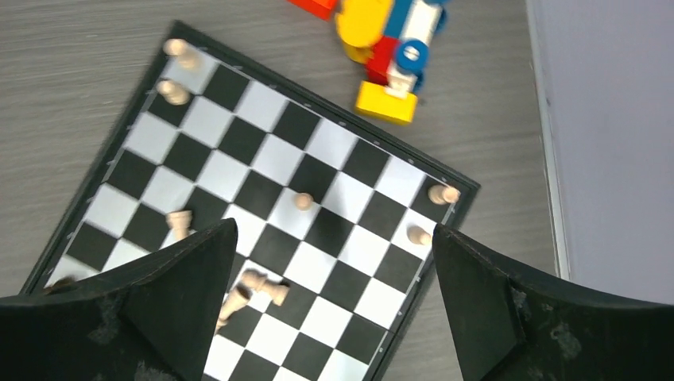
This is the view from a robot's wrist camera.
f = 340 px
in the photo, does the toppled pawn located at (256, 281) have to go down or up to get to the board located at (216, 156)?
up
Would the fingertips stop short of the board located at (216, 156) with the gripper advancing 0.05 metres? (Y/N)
Y
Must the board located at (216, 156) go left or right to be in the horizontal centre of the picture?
right
